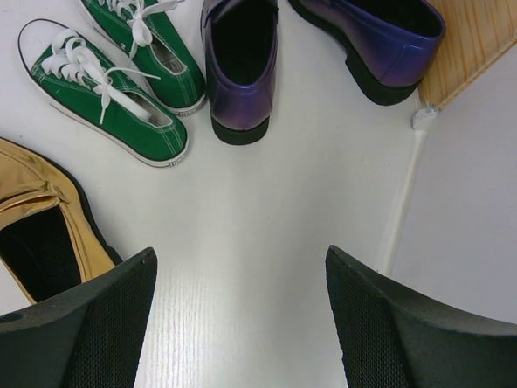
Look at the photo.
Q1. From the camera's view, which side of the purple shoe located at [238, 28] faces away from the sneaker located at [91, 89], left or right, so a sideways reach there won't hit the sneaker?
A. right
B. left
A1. A

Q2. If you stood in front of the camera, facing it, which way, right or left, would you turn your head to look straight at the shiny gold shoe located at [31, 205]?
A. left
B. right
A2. B

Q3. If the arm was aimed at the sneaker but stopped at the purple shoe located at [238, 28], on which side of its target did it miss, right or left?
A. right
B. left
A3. A

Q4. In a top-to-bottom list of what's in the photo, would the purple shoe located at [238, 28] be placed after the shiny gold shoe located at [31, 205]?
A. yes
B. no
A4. B

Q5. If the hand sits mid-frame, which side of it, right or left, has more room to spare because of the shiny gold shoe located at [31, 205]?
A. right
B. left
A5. A

